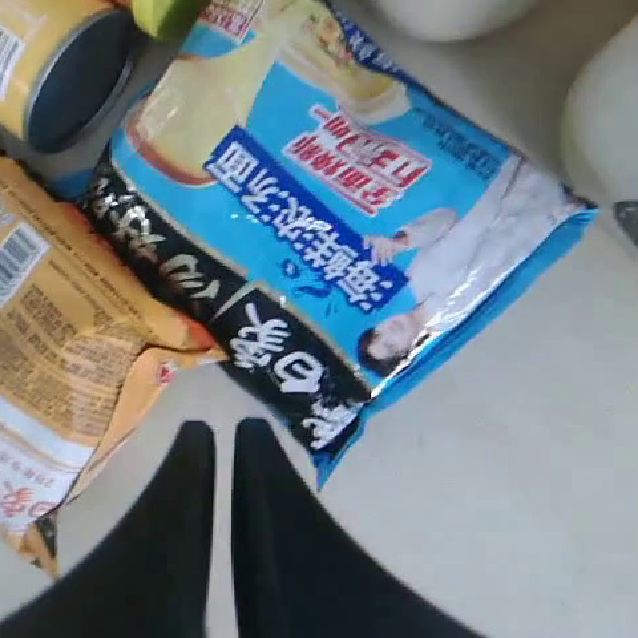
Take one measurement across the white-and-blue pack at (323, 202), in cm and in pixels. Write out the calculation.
Actual size ≈ 15.5 cm
Edge pixels: (182, 51), (459, 346)
Size in pixels = √((459 − 182)² + (346 − 51)²) = 405 px
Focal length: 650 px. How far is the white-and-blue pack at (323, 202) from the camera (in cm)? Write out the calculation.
Distance from the camera = focal length × actual size ÷ size in pixels = 650 × 15.5 ÷ 405 = 24.9 cm
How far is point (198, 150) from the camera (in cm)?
25.6
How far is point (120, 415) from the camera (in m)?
0.268
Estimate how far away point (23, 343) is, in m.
0.257
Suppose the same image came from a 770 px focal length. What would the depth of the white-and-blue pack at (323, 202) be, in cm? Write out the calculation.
Distance from the camera = focal length × actual size ÷ size in pixels = 770 × 15.5 ÷ 405 = 29.5 cm
